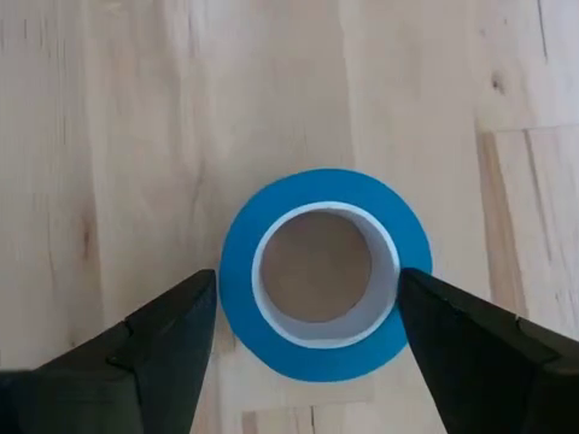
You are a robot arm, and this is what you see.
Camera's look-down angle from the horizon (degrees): 88
